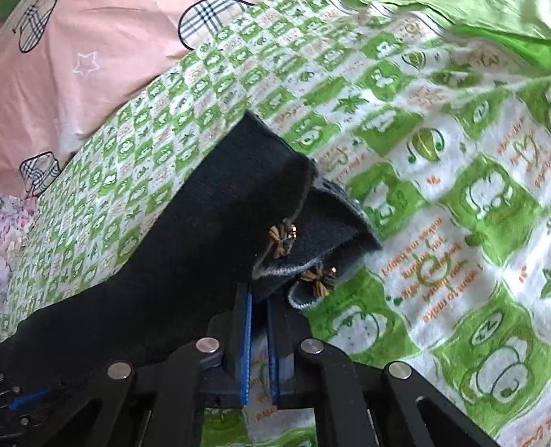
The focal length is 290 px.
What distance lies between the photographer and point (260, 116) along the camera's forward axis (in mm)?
272

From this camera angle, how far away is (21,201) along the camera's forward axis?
0.559 metres

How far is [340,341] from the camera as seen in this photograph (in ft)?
0.349

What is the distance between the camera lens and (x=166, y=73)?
46.3 cm

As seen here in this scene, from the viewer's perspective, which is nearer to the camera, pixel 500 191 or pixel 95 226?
pixel 500 191

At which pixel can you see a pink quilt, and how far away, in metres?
(110, 17), 0.378 metres

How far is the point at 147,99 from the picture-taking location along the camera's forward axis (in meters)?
0.455

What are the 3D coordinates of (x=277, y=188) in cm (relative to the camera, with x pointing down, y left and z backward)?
(-1.7, -0.1, -14.2)

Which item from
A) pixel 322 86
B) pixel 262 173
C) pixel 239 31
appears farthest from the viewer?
pixel 239 31

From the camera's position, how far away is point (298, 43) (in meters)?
0.326

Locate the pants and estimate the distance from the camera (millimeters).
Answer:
(184,262), 172 millimeters

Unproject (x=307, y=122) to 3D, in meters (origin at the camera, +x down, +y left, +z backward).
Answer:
(-0.079, -0.026, -0.214)

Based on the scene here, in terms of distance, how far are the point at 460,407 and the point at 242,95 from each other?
1.178 ft

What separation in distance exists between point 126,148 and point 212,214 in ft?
1.181

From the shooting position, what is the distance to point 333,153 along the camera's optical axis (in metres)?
0.177

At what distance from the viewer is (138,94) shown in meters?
0.478

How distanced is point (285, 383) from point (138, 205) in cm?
30.5

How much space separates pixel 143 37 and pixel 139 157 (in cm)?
26.6

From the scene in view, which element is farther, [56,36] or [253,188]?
[56,36]
